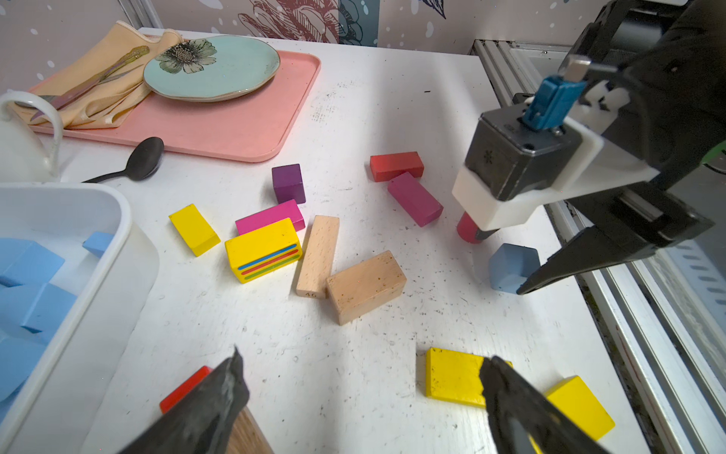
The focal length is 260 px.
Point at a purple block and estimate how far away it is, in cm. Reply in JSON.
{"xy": [286, 175], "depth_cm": 26.5}
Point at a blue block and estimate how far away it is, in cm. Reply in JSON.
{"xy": [515, 260], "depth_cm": 21.3}
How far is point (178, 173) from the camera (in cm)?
30.0
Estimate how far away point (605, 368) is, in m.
0.201
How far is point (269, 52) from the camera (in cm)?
43.7
